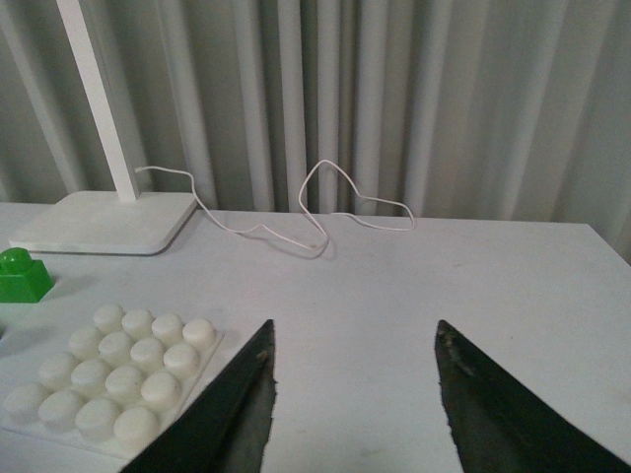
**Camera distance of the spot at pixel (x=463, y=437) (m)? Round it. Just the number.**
0.08

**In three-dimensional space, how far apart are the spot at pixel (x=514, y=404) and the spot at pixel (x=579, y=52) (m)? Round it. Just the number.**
0.59

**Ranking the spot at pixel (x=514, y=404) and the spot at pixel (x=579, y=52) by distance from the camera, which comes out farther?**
spot at pixel (x=579, y=52)

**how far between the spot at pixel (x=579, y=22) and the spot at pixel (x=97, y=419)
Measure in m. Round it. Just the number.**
0.65

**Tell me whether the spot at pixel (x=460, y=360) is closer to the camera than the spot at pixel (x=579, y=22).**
yes

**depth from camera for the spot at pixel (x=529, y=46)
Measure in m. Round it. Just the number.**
0.48

